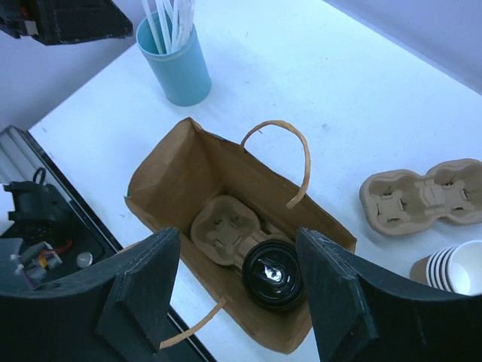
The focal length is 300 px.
Query: lateral delta fingertips to the bag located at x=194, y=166
Measure in cm.
Result: left 5.6
Query: Tell me the distance from the viewpoint to the bag. Measure in cm.
Result: 38.9
